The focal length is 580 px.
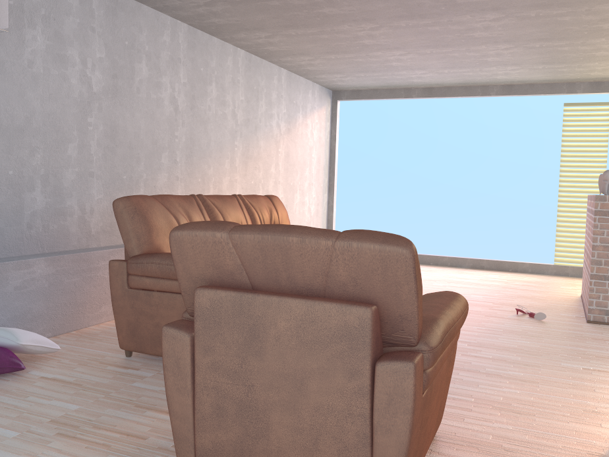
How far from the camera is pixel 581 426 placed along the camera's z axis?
8.72 feet

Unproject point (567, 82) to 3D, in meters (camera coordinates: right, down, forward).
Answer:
(3.34, -1.85, 7.38)

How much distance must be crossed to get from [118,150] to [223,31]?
66.8 inches

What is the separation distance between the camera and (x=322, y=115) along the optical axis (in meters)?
8.36

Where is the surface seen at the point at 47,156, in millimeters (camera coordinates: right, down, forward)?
(-1729, -484, 3947)

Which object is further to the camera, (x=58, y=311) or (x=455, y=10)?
(x=455, y=10)

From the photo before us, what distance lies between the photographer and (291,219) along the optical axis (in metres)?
7.61

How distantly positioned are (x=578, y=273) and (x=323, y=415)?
21.7 ft

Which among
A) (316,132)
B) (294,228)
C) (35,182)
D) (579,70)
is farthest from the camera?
(316,132)

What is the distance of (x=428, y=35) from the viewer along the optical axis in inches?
211

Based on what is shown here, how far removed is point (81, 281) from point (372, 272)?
115 inches

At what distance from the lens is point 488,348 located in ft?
12.9

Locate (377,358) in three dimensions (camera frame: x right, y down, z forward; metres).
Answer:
(0.22, 0.39, 1.77)

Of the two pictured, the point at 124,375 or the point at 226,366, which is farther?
the point at 124,375

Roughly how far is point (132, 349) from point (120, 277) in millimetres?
431

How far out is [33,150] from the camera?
384cm

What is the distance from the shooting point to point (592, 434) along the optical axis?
8.44ft

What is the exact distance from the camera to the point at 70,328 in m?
4.00

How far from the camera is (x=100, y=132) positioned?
4.38 metres

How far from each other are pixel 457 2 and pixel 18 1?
10.0 feet

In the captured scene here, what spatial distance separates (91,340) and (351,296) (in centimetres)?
258

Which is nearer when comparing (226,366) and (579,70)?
(226,366)

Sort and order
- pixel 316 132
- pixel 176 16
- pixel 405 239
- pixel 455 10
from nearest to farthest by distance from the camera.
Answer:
pixel 405 239
pixel 455 10
pixel 176 16
pixel 316 132
